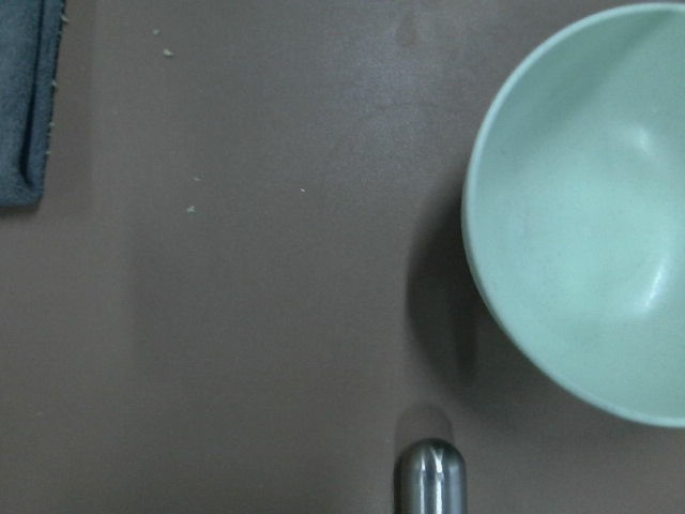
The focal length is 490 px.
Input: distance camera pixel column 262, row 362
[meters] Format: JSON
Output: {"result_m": 0.203}
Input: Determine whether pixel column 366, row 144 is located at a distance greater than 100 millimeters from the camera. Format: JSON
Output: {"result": true}
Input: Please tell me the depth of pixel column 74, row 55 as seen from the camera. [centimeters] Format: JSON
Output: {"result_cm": 20.8}
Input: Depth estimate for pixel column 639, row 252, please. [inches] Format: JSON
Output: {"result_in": 8.2}
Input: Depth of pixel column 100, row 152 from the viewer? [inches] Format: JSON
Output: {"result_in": 8.1}
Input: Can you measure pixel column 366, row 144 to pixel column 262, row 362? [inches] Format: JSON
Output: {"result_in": 4.0}
